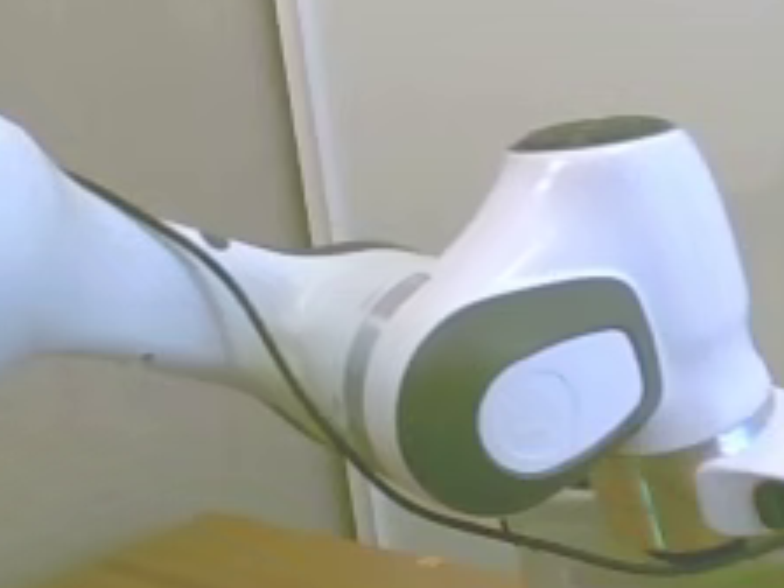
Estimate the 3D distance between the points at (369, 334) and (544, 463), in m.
0.09
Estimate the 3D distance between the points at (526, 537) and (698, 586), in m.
0.09
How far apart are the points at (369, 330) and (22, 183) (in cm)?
15.7
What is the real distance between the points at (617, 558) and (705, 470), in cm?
9.2
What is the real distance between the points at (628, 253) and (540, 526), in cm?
17.0
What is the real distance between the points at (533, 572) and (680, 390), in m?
0.15
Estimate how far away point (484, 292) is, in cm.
52.1
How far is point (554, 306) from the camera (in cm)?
51.7
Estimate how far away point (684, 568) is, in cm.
62.9
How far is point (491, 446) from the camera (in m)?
0.51
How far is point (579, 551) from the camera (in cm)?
65.3
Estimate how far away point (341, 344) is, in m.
0.56
